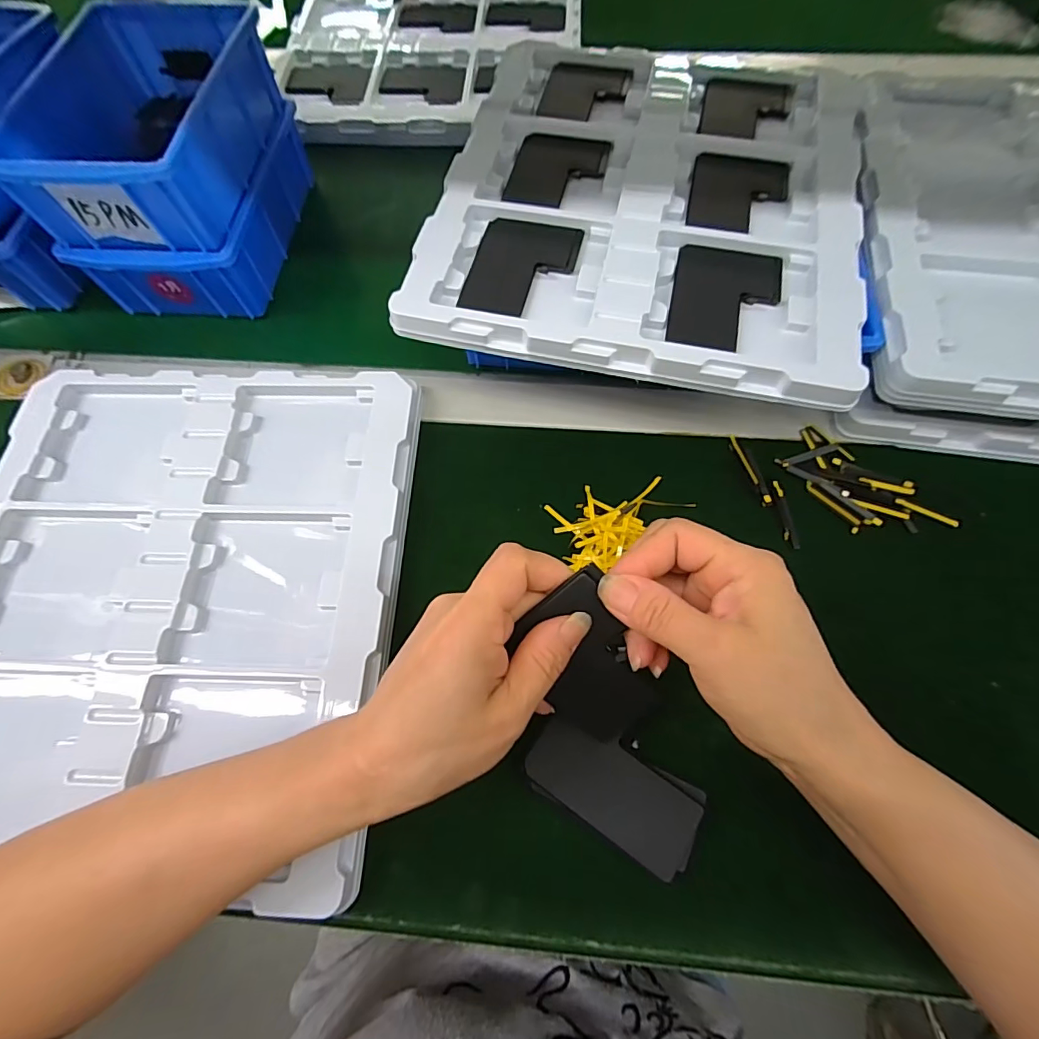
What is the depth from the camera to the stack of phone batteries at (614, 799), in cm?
25.8
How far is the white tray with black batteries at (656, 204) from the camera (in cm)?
35.3
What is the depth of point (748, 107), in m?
0.388
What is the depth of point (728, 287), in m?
0.308
